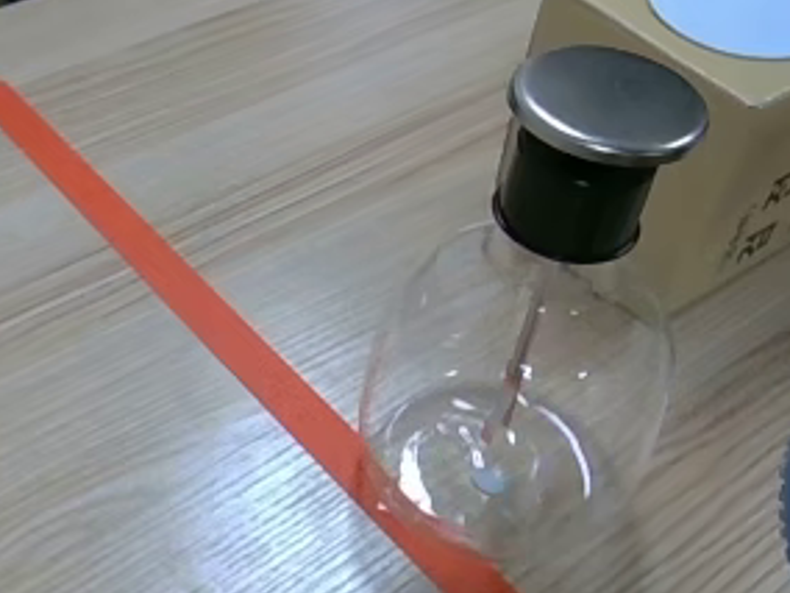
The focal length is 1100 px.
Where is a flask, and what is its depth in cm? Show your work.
Pixel: (521, 360)
Edges: (443, 245), (672, 360)
Span in the image = sqrt((672 - 443)^2 + (360 - 245)^2) = 256 px
True span: about 7.7 cm
Depth = focal length * true span / span in the image = 1100 * 7.7 / 256 = 33.1 cm
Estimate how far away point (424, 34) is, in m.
0.564
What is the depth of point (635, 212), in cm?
28.2
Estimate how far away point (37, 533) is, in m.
0.362
